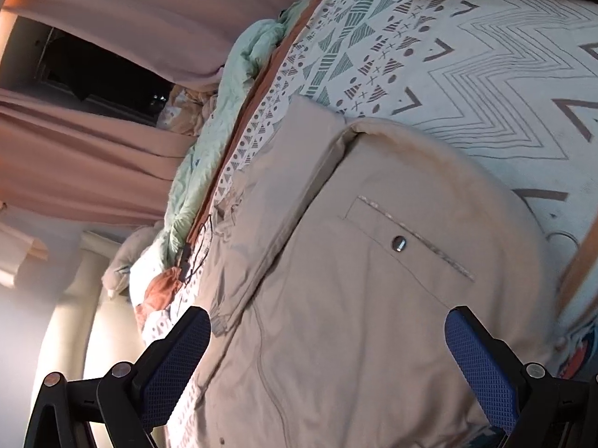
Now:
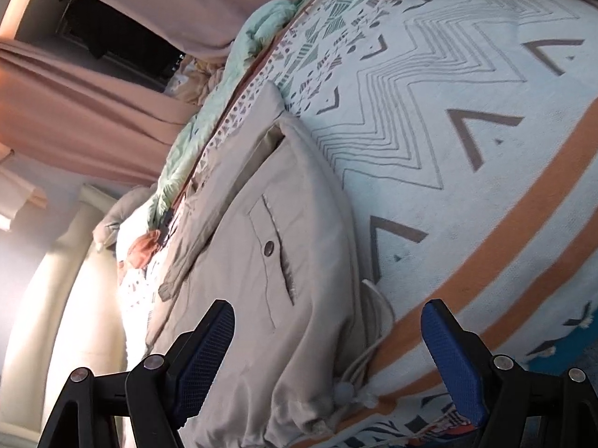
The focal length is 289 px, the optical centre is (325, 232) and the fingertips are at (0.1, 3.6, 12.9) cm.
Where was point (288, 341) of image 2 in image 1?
[491, 313]
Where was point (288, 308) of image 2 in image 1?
[464, 287]
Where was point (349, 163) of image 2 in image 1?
[467, 151]
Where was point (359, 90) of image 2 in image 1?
[442, 88]
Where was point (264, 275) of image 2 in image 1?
[403, 268]
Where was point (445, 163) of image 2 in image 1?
[563, 140]
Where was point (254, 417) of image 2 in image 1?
[460, 402]
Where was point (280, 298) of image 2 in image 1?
[446, 282]
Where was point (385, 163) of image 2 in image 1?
[508, 146]
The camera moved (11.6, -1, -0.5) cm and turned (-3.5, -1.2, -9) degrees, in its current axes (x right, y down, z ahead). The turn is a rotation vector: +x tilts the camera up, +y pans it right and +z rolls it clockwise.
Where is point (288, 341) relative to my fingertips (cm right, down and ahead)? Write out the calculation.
Match in image 1: (491, 313)
Lens distortion: too large to triangulate
Estimated depth ≈ 15.6 cm
Right of the camera ≈ -2.1 cm
Down from the camera ≈ 6.3 cm
Offset = (right, down, depth) - fingertips = (-2.1, 6.3, 15.6) - (0.1, 3.6, 12.9) = (-2.2, 2.7, 2.7) cm
Would the fingertips close on that exact spot? no
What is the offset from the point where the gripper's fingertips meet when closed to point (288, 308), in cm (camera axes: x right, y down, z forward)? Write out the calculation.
Match in image 1: (464, 287)
Lens distortion: too large to triangulate
Estimated depth ≈ 18.3 cm
Right of the camera ≈ -2.4 cm
Down from the camera ≈ 5.0 cm
Offset = (right, down, depth) - fingertips = (-2.4, 5.0, 18.3) - (0.1, 3.6, 12.9) = (-2.5, 1.4, 5.4) cm
Would the fingertips close on that exact spot? no
